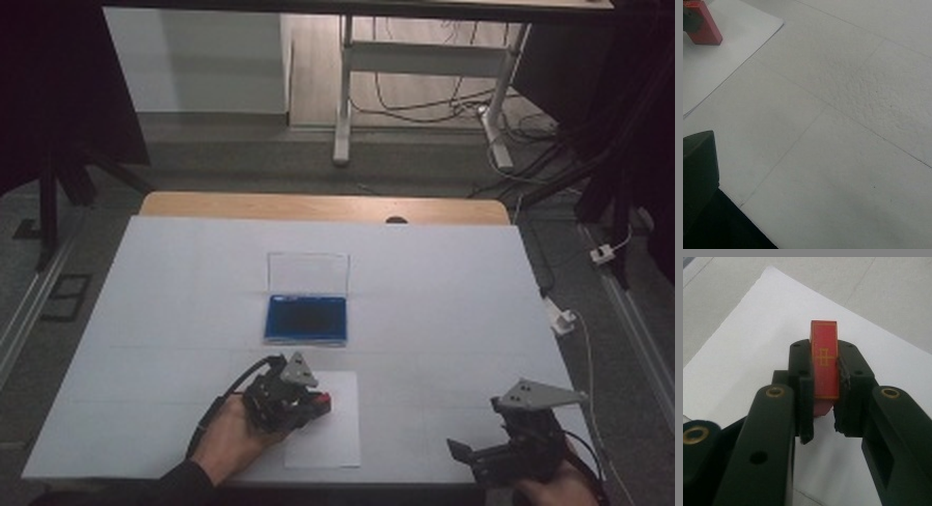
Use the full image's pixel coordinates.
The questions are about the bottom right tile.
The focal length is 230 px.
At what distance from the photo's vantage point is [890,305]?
5.95 inches

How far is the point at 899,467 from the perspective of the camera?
6.1cm

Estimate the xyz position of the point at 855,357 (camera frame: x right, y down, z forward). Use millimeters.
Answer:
(21, -10, 97)

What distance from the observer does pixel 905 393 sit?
0.08 m

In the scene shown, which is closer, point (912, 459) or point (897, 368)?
point (912, 459)

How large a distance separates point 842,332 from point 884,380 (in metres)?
0.04

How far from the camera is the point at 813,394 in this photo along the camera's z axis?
8.5cm

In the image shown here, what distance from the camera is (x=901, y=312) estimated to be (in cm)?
15.0

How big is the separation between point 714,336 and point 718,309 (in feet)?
0.06

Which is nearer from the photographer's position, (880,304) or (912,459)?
(912,459)

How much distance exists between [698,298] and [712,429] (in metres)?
0.10

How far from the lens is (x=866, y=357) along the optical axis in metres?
0.14

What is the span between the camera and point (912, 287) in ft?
0.52

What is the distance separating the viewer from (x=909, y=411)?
0.231 feet

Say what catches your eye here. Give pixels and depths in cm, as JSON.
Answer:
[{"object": "stamp", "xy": [825, 363], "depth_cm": 10.1}]

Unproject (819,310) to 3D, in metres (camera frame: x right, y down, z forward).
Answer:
(0.008, -0.045, 0.144)

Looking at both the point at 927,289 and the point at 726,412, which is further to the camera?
the point at 927,289

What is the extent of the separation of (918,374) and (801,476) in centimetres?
9.1
